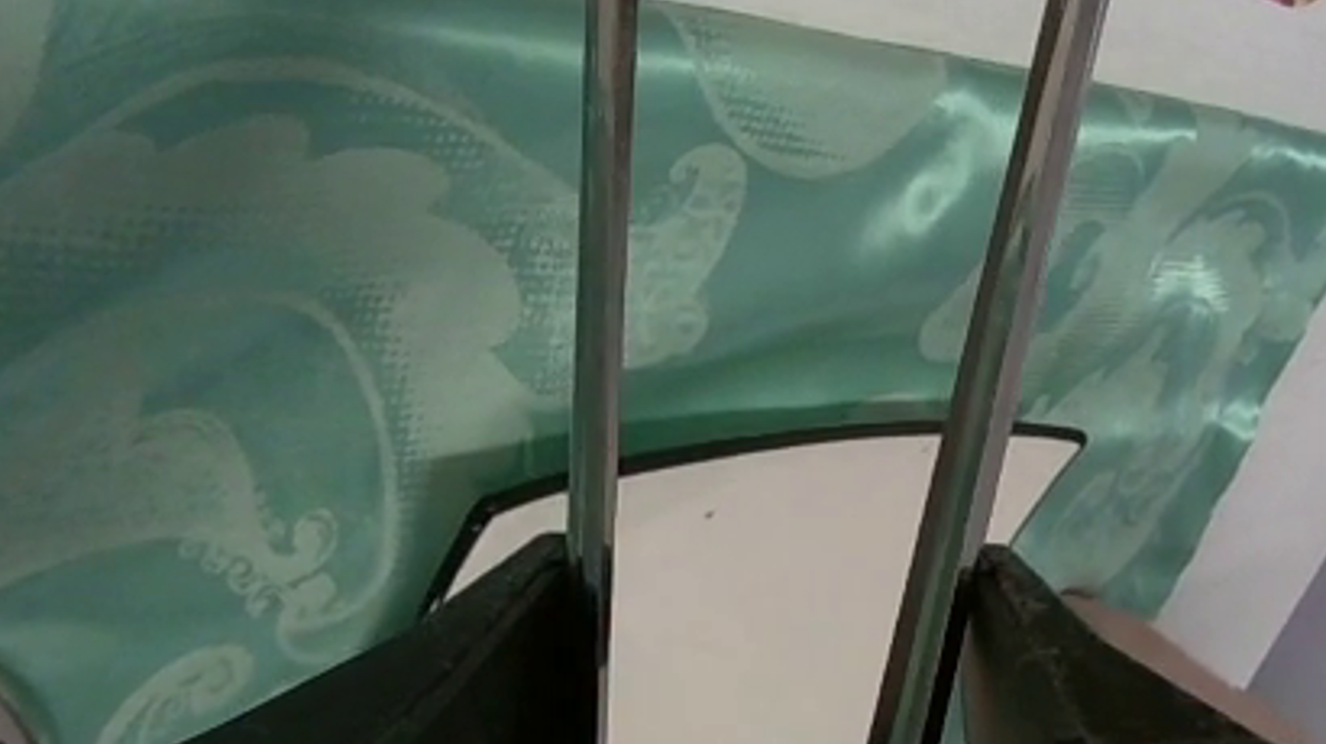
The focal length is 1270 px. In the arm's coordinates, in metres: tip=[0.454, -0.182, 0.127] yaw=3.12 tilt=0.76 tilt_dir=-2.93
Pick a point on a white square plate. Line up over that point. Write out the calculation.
White square plate: at (745, 674)
Spot straight below the gripper: (771, 569)
Offset right in the image ≈ 0.070 m (measured parallel to the ground, though from here the point appears left of the landing spot)
Offset up in the image ≈ -0.177 m
Image right, in the arm's axes = (cos(yaw), sin(yaw)) = (cos(3.12), sin(3.12)) = (-1.000, 0.022)
Image up, in the arm's axes = (-sin(yaw), cos(yaw)) = (-0.022, -1.000)
Move = offset right × image right + offset up × image up = 0.070 × (-1.000, 0.022) + (-0.177) × (-0.022, -1.000) = (-0.066, 0.179) m
New position = tip + move = (0.454, -0.182) + (-0.066, 0.179) = (0.388, -0.003) m
Length of the move = √((-0.066)² + 0.179²) = 0.191 m
Lined up already (within 0.02 m)? 0.191 ≥ 0.02, so no
